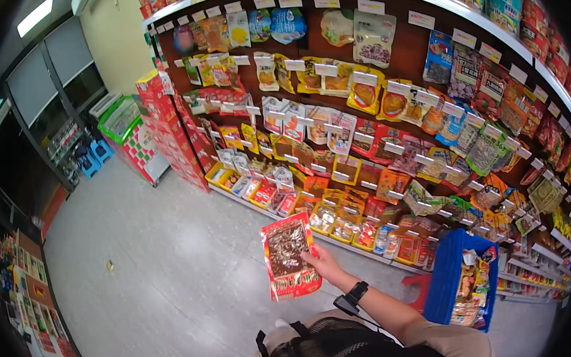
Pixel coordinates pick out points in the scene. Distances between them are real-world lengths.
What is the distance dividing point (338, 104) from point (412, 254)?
1.260 m

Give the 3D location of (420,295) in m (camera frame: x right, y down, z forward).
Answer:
(1.030, 0.887, 1.102)

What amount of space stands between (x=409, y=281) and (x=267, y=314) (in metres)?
1.188

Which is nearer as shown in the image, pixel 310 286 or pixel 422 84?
pixel 310 286

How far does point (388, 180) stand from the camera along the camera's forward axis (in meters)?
1.078

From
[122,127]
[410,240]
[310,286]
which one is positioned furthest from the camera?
[122,127]

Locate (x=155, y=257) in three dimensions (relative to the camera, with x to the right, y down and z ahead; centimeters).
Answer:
(-131.5, 80.2, 164.8)

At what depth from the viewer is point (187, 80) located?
1.329 m

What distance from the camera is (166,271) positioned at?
5.186 feet

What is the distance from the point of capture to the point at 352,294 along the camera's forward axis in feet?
1.438

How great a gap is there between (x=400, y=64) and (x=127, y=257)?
277.2cm

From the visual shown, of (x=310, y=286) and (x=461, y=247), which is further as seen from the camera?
(x=461, y=247)

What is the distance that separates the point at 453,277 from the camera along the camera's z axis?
2.303 feet

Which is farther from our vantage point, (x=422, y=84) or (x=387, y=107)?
(x=387, y=107)

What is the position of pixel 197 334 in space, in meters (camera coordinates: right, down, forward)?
(-0.730, 1.295, 1.210)

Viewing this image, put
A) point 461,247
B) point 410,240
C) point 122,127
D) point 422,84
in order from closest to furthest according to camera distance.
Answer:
point 422,84 → point 461,247 → point 410,240 → point 122,127

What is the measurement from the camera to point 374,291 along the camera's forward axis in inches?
16.61

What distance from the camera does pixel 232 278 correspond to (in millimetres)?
1541

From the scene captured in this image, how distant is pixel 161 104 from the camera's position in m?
1.199

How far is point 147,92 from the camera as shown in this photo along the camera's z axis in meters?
1.095

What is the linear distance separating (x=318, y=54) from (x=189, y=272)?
1906mm

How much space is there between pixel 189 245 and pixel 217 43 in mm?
1706

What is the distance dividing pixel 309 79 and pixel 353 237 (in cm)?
114.2
